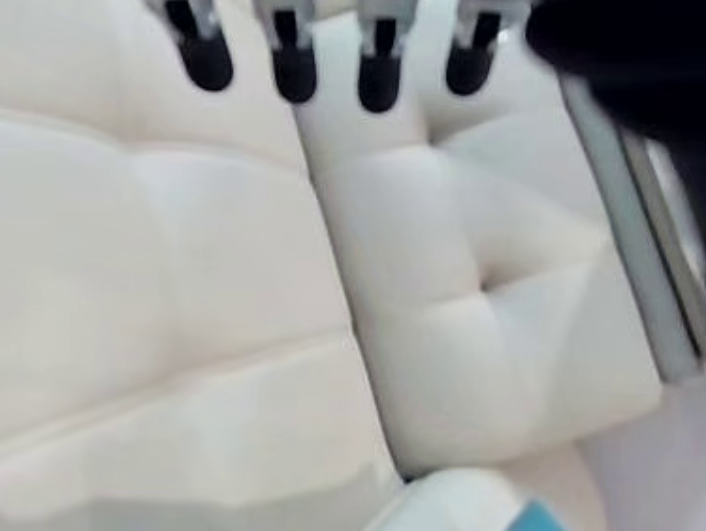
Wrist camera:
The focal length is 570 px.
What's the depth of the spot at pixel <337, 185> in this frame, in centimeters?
67.3 centimeters.

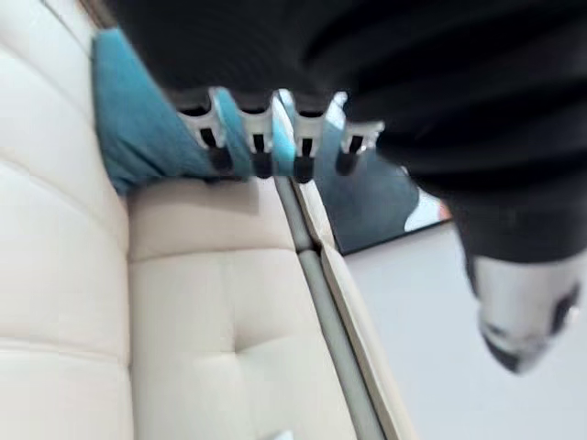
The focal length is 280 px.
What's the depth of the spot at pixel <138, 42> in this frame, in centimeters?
9.5 centimeters.

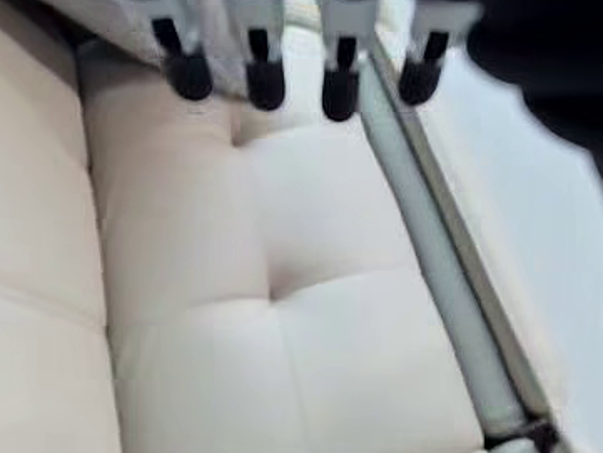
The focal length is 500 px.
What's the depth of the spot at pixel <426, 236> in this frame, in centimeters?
58.4 centimeters.

